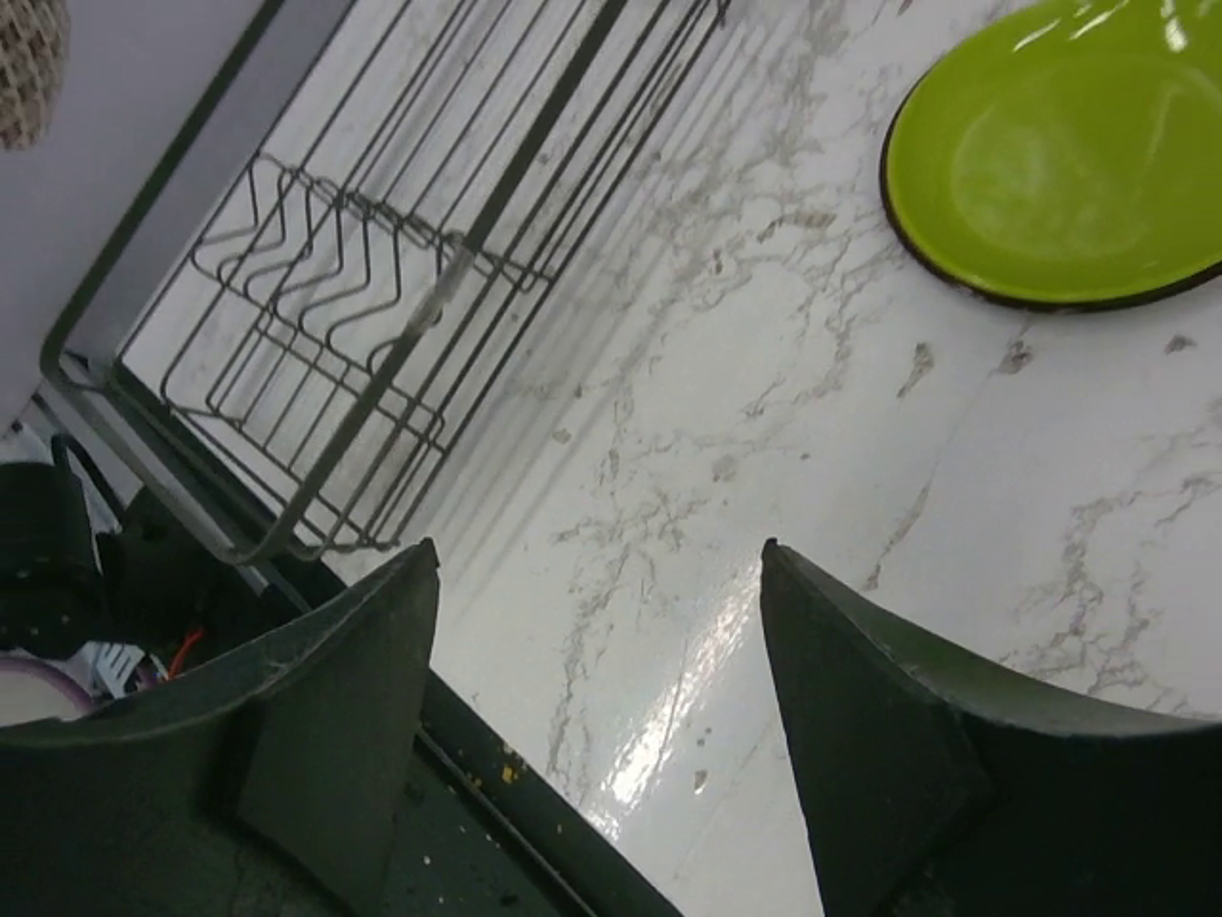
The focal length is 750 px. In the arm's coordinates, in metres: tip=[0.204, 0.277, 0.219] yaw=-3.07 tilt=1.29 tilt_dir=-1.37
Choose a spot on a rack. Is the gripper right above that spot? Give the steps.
Rack: pixel (340, 316)
Spot straight below the gripper: (796, 671)
Error right in the image: about -0.276 m
Error up in the image: about 0.248 m
Image right, in the arm's axes = (cos(yaw), sin(yaw)) = (cos(-3.07), sin(-3.07)) = (-0.997, -0.072)
Image up, in the arm's axes = (-sin(yaw), cos(yaw)) = (0.072, -0.997)
Move = error right * image right + error up * image up = -0.276 * (-0.997, -0.072) + 0.248 * (0.072, -0.997) = (0.293, -0.227) m
New position = tip + move = (0.204, 0.277) + (0.293, -0.227) = (0.497, 0.050) m
Length of the move = sqrt(0.293^2 + (-0.227)^2) = 0.371 m
Lined up (within 0.02 m)? 0.371 >= 0.02, so no
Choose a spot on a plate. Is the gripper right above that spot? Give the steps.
Plate: pixel (1054, 151)
Spot straight below the gripper: (796, 671)
Error right in the image: about 0.139 m
Error up in the image: about 0.208 m
Image right, in the arm's axes = (cos(yaw), sin(yaw)) = (cos(-3.07), sin(-3.07)) = (-0.997, -0.072)
Image up, in the arm's axes = (-sin(yaw), cos(yaw)) = (0.072, -0.997)
Move = error right * image right + error up * image up = 0.139 * (-0.997, -0.072) + 0.208 * (0.072, -0.997) = (-0.124, -0.217) m
New position = tip + move = (0.204, 0.277) + (-0.124, -0.217) = (0.080, 0.060) m
Length of the move = sqrt((-0.124)^2 + (-0.217)^2) = 0.250 m
Lined up (within 0.02 m)? 0.250 >= 0.02, so no
